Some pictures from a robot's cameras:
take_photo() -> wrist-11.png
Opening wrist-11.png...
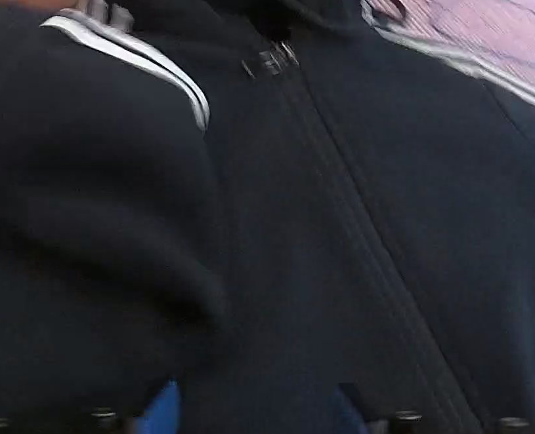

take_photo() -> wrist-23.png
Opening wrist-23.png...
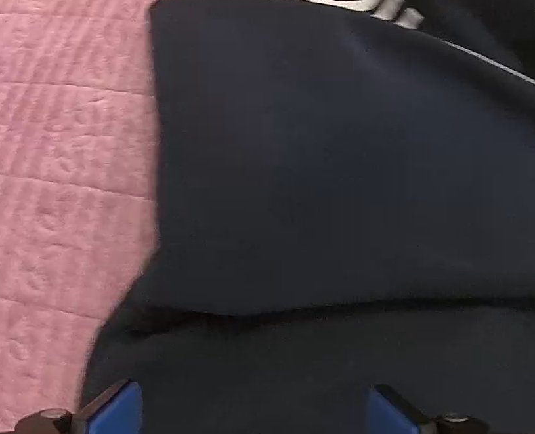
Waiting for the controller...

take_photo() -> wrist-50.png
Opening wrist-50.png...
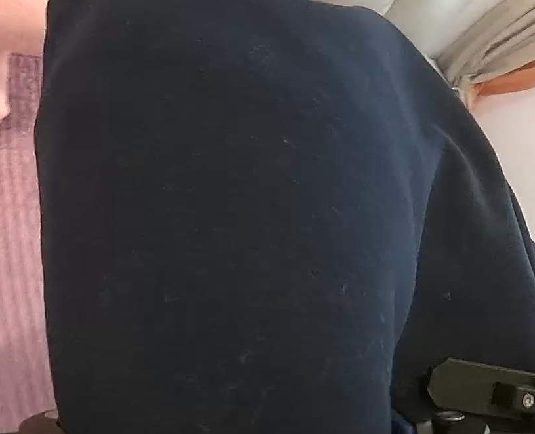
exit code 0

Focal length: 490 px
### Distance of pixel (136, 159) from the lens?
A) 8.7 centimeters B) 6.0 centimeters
A) 8.7 centimeters

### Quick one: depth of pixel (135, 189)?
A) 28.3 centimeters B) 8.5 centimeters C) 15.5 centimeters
B) 8.5 centimeters

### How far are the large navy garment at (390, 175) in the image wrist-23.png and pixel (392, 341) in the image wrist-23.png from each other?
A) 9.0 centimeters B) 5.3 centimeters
A) 9.0 centimeters

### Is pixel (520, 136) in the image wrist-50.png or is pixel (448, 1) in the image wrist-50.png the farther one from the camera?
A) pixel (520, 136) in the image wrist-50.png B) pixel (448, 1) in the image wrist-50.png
A) pixel (520, 136) in the image wrist-50.png

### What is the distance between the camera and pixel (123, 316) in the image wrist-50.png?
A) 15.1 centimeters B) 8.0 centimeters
B) 8.0 centimeters

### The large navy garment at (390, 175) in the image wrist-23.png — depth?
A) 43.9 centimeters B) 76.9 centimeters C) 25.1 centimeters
C) 25.1 centimeters

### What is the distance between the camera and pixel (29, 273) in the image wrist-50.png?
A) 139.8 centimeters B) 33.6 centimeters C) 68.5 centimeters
B) 33.6 centimeters

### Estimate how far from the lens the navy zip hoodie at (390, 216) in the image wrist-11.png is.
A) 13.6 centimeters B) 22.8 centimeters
B) 22.8 centimeters

